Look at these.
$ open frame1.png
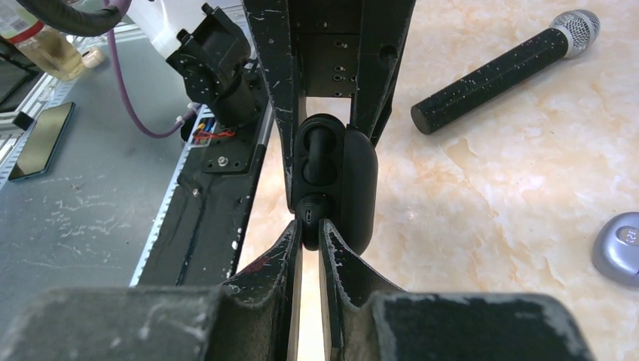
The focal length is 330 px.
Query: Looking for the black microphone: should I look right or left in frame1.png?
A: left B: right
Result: B
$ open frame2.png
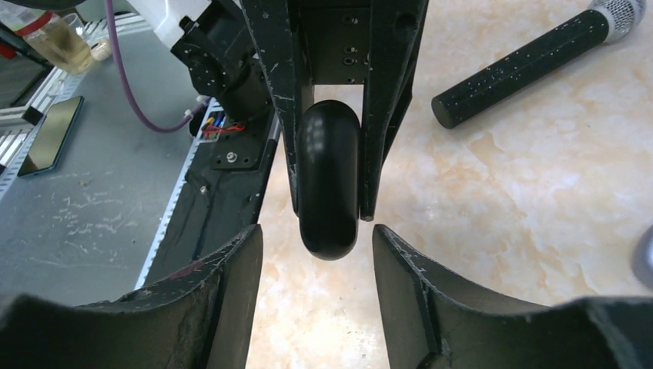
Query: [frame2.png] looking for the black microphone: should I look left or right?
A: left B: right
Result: B
